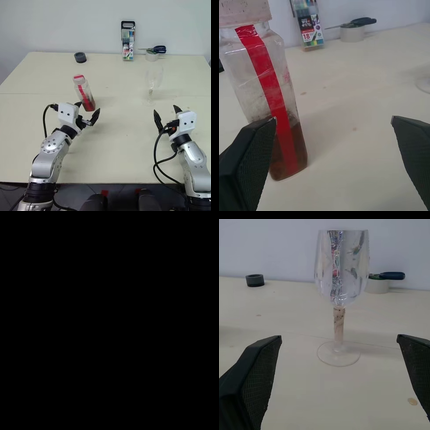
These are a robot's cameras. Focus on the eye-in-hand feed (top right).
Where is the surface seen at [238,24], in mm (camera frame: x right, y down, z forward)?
(-52, -49, 103)

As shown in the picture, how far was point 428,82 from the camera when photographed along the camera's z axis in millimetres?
310

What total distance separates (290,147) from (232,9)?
11.2cm

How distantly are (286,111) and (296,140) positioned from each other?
0.111 ft

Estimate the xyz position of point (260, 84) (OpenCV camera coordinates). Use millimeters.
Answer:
(-44, -15, 119)

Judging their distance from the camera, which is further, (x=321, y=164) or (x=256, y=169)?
(x=321, y=164)

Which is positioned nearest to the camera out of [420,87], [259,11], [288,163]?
[259,11]

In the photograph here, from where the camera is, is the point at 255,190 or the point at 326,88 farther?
the point at 326,88

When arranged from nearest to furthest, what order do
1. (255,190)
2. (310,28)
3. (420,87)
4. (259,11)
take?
(255,190), (259,11), (420,87), (310,28)

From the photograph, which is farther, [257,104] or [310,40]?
[310,40]

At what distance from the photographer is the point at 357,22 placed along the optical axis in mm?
556

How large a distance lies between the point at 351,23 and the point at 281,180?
0.55 m

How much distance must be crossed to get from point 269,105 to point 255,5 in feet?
0.22

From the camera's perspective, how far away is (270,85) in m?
0.12

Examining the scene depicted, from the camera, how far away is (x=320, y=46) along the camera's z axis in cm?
55.7

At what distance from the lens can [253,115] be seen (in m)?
0.13

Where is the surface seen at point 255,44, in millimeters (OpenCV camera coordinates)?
(-44, -38, 108)

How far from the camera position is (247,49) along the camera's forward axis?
107mm

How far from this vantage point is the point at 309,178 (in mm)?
174

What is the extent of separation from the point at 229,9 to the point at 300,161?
0.14m

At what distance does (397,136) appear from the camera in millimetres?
99

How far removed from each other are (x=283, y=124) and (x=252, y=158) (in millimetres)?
75

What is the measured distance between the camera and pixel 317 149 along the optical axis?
0.661 ft
